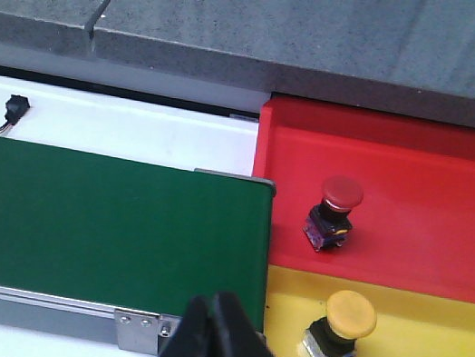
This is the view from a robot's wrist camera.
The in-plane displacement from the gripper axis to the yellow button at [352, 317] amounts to 10cm right and 12cm down.
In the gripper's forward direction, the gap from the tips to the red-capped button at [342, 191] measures 29cm.
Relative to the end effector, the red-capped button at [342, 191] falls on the right.
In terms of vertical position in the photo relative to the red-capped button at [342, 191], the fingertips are further down.
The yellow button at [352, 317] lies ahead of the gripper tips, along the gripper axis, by 19cm.
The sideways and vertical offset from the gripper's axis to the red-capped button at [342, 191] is 12cm right and 6cm down.
